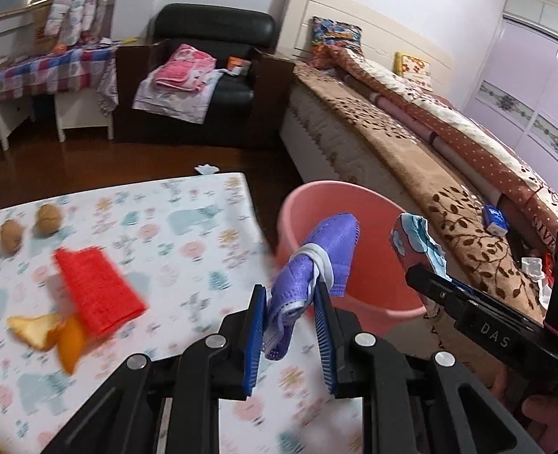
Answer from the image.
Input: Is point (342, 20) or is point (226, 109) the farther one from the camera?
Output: point (342, 20)
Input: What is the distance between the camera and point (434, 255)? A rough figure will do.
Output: about 18 cm
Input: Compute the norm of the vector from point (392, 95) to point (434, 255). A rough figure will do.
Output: about 99 cm
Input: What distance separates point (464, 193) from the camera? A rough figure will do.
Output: about 54 cm
